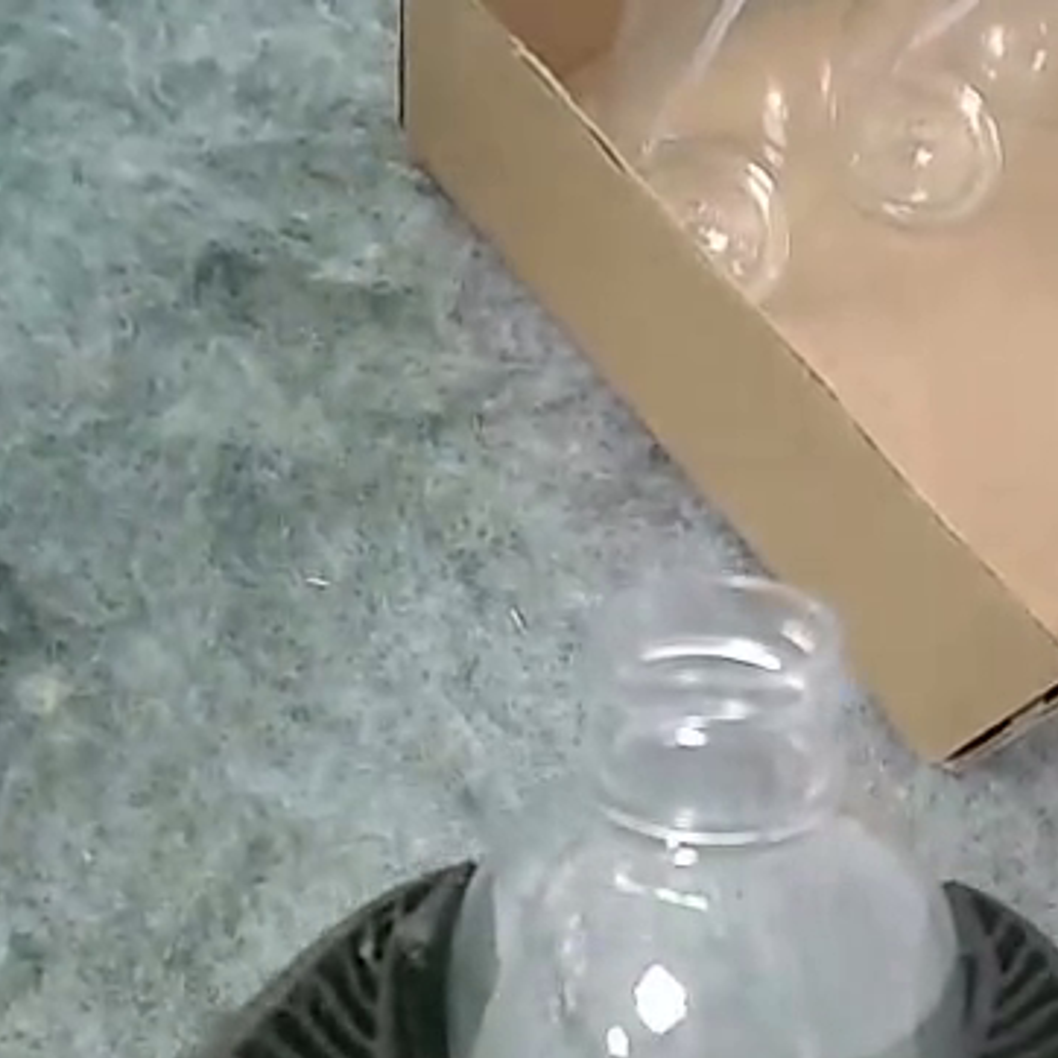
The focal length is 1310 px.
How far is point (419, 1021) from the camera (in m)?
0.117
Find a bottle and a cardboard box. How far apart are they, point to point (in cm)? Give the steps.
Bottle: pixel (705, 1021), depth ≈ 12.2 cm
Cardboard box: pixel (974, 436), depth ≈ 25.0 cm
Gap in the image plane ≈ 9.6 cm
Depth gap = 25.0 − 12.2 = 12.8 cm
Distance = √(gap in the image plane² + depth gap²) = √(9.6² + 12.8²) = 16.0 cm
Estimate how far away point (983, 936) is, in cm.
12.3
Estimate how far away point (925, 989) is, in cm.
12.1
